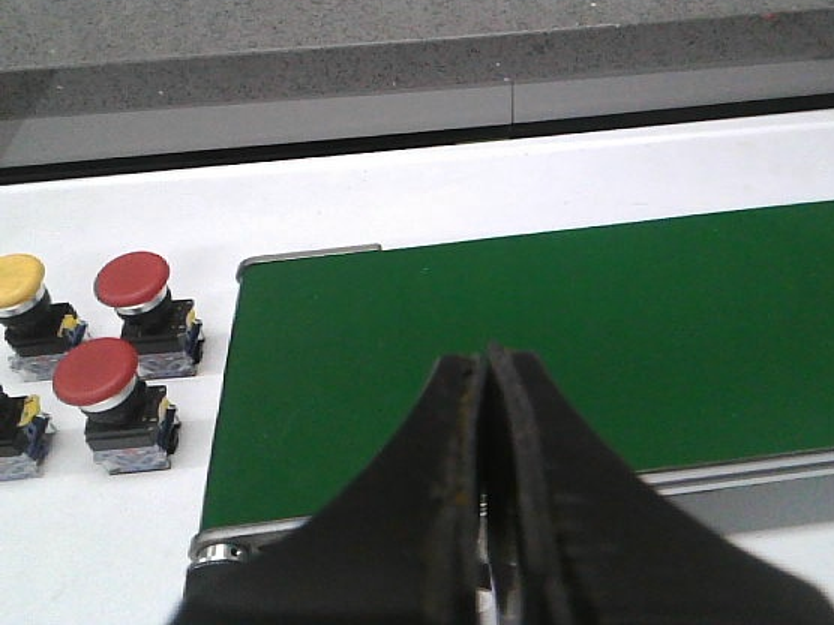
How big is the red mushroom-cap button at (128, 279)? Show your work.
True size ≈ 3.7 cm
Edge pixels: (96, 279), (167, 279)
Apparent size = 167 - 96 = 71 px
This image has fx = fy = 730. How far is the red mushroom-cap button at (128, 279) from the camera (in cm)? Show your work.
Depth = focal length · true size / apparent size = 730 · 3.7 / 71 = 38.0 cm
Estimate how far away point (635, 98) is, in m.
0.586
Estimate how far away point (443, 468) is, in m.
0.079
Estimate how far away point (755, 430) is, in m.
0.320
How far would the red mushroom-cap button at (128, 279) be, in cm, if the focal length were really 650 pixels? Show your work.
Depth = focal length · true size / apparent size = 650 · 3.7 / 71 = 33.9 cm
